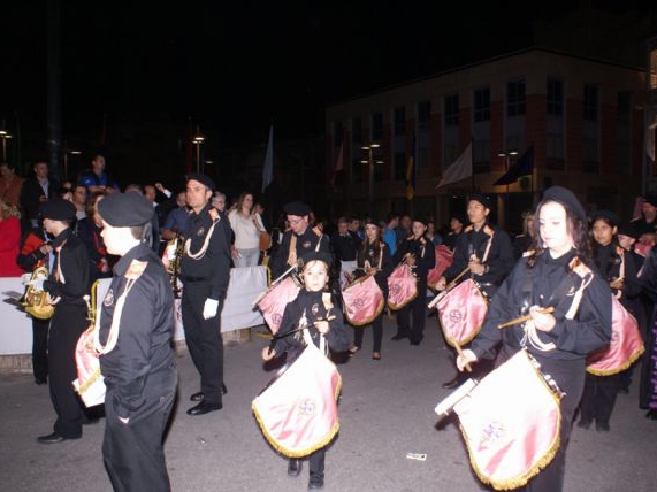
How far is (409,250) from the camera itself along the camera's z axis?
31.6ft

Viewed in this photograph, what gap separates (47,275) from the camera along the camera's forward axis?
6.19 meters

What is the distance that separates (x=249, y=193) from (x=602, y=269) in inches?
283

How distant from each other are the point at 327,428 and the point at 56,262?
293 centimetres

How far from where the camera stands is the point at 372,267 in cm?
911

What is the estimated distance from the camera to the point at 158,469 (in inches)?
131

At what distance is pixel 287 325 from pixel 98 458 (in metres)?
2.05

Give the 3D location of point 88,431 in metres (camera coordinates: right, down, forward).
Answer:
(-2.35, 1.82, 5.53)

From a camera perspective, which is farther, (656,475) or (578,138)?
(578,138)

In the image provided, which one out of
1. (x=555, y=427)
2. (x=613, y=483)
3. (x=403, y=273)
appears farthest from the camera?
(x=403, y=273)

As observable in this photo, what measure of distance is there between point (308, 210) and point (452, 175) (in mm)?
16033

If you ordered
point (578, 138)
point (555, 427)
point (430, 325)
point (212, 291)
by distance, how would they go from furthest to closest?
point (578, 138) > point (430, 325) > point (212, 291) > point (555, 427)

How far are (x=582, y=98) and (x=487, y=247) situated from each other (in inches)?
1230

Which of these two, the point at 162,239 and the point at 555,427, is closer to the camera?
the point at 555,427

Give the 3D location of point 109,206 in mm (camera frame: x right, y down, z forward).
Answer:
(-1265, -230, 3270)

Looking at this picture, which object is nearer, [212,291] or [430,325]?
[212,291]

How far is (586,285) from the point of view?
10.6 feet

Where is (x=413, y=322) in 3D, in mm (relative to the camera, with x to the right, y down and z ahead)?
(1474, 1324, 9629)

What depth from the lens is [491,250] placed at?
682cm

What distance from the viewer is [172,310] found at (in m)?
3.45

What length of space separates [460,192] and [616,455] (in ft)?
102

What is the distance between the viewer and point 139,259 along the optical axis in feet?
10.9

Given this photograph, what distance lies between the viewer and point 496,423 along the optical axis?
3.10m
